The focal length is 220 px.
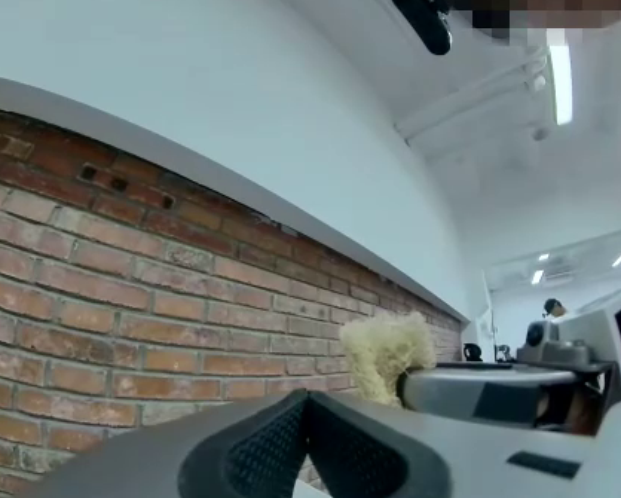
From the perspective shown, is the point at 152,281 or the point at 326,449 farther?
the point at 152,281

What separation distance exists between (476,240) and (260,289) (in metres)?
3.213

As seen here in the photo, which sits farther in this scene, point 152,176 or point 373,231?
point 373,231

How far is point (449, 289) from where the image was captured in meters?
1.665

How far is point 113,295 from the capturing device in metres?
0.349

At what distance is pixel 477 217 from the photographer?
2810 millimetres

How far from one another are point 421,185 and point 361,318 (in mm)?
1468

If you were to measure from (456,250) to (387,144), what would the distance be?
5.706ft

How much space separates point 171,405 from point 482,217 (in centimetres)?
371.2

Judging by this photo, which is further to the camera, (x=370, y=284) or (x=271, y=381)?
(x=370, y=284)

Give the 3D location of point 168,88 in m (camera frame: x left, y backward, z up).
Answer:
(0.316, -0.416, 0.378)

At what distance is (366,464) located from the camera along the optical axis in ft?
0.185

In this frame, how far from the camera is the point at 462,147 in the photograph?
2290 mm

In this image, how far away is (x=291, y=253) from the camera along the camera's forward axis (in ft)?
2.384

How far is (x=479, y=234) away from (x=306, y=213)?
3.139 metres

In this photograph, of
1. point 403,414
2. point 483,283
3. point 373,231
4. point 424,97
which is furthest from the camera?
point 483,283

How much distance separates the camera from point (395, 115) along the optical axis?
201.6cm

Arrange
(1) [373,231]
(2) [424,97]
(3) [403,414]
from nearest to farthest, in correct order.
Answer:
(3) [403,414], (1) [373,231], (2) [424,97]

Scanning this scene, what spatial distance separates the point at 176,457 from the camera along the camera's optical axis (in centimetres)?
3.9

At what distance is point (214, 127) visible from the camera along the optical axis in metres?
0.480

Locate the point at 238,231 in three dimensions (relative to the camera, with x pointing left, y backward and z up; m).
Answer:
(0.199, -0.608, 0.052)

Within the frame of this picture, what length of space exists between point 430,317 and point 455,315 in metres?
0.709

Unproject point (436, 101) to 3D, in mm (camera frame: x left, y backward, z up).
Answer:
(-1068, -1666, 1292)
